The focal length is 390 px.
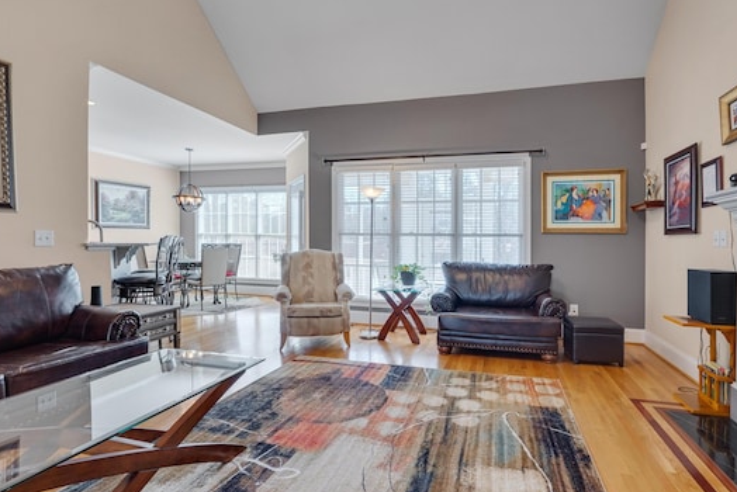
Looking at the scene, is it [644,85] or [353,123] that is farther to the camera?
[353,123]

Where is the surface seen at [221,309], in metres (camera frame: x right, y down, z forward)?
(-2.32, 1.03, 6.47)

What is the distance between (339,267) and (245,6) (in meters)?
3.12

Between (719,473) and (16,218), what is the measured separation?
4.73m

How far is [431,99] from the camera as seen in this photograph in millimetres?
5050

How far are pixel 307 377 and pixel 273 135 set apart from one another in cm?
391

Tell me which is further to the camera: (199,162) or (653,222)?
(199,162)

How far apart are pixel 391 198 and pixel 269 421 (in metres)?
3.42

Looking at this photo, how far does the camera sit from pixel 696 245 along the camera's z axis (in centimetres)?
312

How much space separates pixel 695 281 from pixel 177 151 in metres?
7.40

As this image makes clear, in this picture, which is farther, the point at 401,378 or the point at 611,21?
the point at 611,21

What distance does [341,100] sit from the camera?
5373mm

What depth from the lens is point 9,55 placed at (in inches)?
120

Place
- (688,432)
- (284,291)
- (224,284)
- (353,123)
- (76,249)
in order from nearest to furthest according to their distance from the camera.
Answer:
(688,432)
(76,249)
(284,291)
(353,123)
(224,284)

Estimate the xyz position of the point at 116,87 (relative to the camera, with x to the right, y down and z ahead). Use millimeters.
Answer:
(-2526, -1594, 4180)

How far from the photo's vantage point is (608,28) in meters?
3.94

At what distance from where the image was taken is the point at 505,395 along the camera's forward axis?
284cm

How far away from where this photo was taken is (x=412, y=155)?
511 cm

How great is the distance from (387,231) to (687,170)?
10.8ft

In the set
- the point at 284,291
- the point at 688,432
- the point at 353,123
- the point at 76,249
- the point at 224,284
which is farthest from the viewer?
the point at 224,284

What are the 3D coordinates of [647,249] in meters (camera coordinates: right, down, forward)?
(3.13, 0.04, 4.19)

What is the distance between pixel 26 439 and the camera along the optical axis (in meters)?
1.44

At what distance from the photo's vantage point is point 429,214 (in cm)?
515
